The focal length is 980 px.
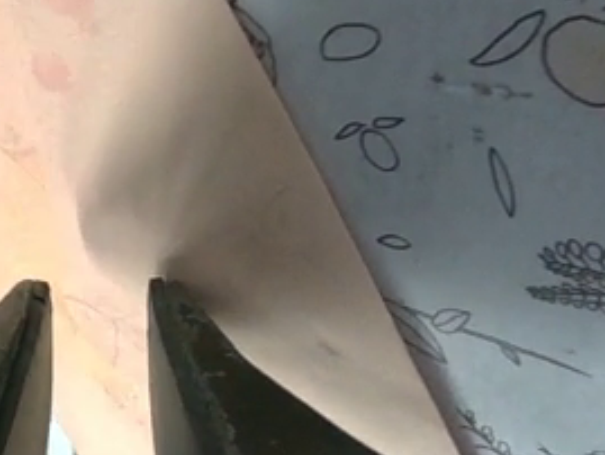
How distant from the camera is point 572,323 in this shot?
116 millimetres

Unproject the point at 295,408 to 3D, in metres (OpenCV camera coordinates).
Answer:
(-0.001, 0.017, 0.095)

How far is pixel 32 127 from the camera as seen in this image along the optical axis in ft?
0.504

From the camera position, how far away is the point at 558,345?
0.119 m

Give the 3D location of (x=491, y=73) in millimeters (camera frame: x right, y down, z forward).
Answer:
(18, -15, 101)

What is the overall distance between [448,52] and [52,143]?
74mm

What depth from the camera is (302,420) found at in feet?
0.302

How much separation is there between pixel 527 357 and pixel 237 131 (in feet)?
0.145

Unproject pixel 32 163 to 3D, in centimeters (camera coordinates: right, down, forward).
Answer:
(-4.6, -1.1, 16.0)

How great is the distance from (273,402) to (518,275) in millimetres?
35

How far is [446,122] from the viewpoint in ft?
0.355

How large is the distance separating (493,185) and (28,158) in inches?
3.28

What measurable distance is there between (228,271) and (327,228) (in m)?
0.024

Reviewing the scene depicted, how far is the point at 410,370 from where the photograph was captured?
138 millimetres

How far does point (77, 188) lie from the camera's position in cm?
15.7

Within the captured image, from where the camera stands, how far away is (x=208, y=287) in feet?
0.502

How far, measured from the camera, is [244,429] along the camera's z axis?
8.8cm
